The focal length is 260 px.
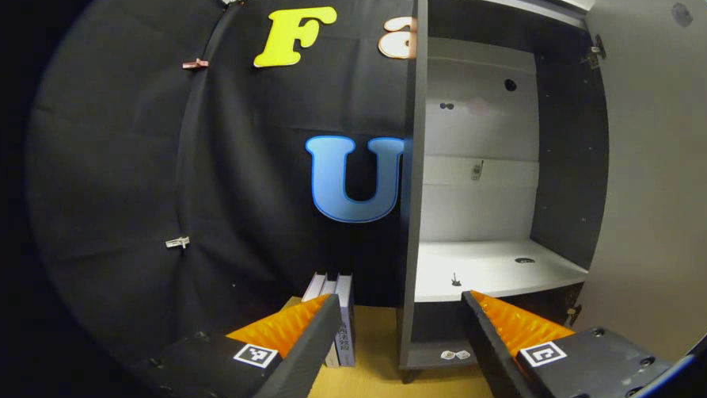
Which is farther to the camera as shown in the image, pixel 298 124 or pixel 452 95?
pixel 298 124

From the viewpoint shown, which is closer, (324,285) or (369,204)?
(324,285)

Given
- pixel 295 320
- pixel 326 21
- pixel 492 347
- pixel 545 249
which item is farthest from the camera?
pixel 326 21

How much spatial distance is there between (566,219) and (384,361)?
60.8cm

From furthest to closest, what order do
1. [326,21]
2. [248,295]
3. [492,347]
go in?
[248,295] > [326,21] > [492,347]

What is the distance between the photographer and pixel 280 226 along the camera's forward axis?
83.1 centimetres

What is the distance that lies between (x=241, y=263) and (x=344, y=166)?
0.575 metres

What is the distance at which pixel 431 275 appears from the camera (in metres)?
0.427

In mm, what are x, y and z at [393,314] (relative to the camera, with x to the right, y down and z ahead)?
(119, 459, 794)

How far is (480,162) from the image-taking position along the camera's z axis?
544 millimetres

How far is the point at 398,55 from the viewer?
716 millimetres

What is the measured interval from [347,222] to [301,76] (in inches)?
22.45

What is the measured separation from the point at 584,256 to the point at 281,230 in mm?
849

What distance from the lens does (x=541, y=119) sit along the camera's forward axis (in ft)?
1.613

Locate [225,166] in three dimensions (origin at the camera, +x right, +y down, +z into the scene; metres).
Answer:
(-0.460, -0.115, 0.812)

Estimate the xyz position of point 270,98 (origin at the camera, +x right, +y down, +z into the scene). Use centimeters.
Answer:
(-29.5, -37.0, 76.5)

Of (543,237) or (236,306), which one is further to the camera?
(236,306)

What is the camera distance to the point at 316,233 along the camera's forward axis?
0.831 metres

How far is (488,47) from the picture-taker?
0.485 meters

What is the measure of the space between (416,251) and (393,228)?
477mm

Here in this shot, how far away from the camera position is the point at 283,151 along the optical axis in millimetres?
790

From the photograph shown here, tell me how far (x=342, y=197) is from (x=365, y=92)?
386mm

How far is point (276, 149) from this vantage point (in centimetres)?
79.2
